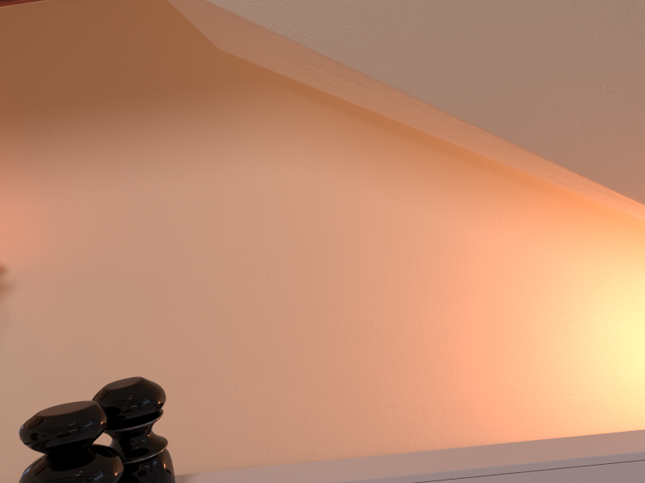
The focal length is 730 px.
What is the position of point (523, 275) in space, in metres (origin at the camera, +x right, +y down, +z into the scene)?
(0.73, 0.12, 2.65)

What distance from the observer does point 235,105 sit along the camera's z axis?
267 centimetres

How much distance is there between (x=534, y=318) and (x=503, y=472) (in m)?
1.58

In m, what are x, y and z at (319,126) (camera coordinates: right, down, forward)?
(-0.01, -0.41, 2.66)

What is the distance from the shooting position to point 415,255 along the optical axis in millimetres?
2667

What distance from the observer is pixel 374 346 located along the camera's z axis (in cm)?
271

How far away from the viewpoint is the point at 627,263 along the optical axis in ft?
8.62

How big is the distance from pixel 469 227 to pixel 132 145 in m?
1.26

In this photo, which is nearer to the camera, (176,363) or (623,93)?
(623,93)

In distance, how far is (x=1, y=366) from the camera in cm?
281

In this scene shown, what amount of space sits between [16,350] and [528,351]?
1.93 m

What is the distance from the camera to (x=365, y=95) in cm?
180

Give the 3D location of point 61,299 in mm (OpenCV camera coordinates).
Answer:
(-983, 221, 2763)

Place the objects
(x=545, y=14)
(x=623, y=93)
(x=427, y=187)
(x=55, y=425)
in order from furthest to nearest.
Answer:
(x=427, y=187) → (x=623, y=93) → (x=545, y=14) → (x=55, y=425)

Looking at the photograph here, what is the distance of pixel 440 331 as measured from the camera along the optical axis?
8.84 feet

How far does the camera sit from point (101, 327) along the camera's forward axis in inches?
109

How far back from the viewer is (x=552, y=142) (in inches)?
62.8

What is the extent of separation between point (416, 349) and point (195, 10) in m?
1.58

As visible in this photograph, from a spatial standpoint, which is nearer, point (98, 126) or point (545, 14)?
point (545, 14)

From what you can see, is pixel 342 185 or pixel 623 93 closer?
pixel 623 93

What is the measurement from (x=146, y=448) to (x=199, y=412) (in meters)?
1.67

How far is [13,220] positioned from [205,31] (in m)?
1.34

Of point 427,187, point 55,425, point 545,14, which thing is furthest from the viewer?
point 427,187
